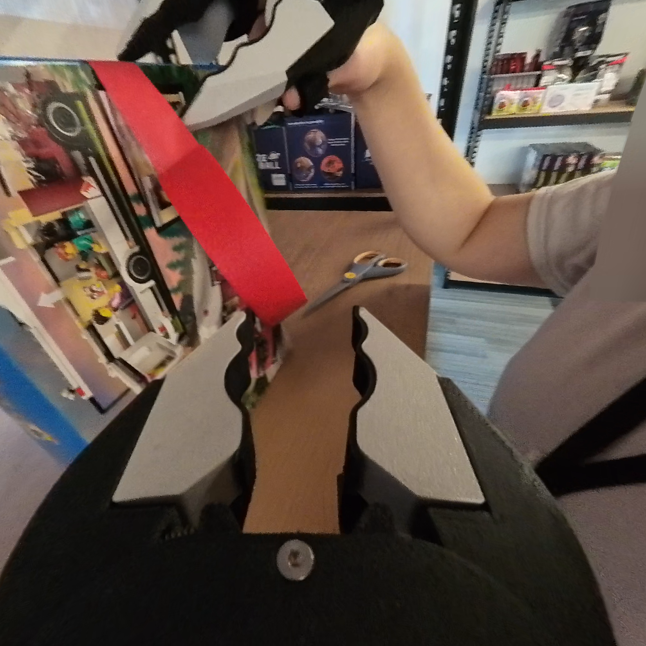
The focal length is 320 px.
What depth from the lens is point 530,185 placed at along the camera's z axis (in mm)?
2264

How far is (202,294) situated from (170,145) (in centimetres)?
8.9

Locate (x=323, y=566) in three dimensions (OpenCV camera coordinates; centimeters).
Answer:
(0.0, 3.8, 4.7)

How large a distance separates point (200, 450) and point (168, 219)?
0.501ft

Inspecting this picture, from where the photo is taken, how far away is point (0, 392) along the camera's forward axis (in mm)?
135

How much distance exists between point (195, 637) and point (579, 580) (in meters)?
0.06

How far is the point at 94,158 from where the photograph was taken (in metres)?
0.14

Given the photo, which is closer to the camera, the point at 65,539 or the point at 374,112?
the point at 65,539

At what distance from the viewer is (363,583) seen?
0.150 ft

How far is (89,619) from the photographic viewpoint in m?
0.04

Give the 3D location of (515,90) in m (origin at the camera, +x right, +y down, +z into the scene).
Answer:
(1.111, -1.350, 2.008)

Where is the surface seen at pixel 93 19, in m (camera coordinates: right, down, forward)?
(-0.400, -0.520, 0.552)

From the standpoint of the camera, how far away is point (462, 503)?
2.41 inches

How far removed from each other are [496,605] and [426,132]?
0.36 m

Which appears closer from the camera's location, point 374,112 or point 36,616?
point 36,616

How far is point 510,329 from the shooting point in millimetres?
2261

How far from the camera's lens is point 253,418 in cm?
29.7

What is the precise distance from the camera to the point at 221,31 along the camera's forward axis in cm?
19.8

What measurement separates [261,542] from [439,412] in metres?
0.05

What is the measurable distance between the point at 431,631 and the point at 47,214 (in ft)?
0.56
